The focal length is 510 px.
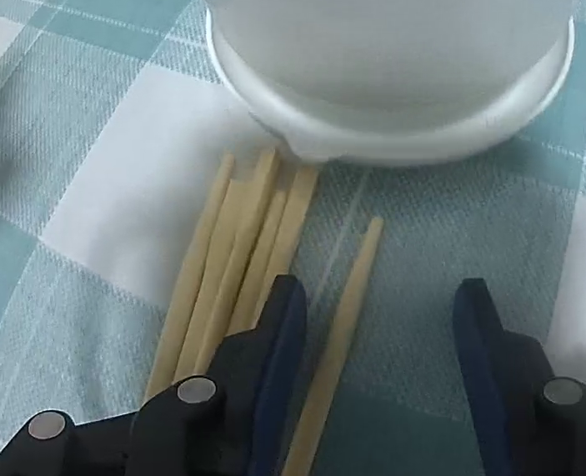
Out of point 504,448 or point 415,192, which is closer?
point 504,448

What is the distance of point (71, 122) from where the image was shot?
16.1cm

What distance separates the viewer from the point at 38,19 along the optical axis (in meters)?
0.18

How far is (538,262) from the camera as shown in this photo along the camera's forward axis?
0.410ft

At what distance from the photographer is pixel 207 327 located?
13.0 cm

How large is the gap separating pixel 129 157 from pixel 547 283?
126mm

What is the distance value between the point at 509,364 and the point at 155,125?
123 millimetres

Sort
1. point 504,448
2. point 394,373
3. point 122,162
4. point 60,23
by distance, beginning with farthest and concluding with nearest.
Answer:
point 60,23 > point 122,162 > point 394,373 > point 504,448

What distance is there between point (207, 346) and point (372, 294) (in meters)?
0.04

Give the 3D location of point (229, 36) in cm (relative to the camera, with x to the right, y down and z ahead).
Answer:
(-1.7, -5.1, 12.4)

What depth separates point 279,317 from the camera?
0.343 feet

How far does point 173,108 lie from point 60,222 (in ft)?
0.17

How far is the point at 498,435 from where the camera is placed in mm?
73

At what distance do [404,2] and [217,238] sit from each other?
3.22 inches

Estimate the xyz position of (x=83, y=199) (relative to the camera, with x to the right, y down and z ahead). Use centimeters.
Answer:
(-6.5, -1.0, 15.0)

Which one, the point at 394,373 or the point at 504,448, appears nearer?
the point at 504,448

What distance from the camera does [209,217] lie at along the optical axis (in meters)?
0.14

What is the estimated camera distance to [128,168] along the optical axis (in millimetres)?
152

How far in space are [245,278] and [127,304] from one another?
0.115ft

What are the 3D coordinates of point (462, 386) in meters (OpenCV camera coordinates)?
(0.040, 0.038, 0.118)

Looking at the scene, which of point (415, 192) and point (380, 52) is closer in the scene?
point (380, 52)

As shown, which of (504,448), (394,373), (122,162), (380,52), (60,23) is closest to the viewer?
(504,448)

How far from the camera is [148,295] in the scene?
0.451ft
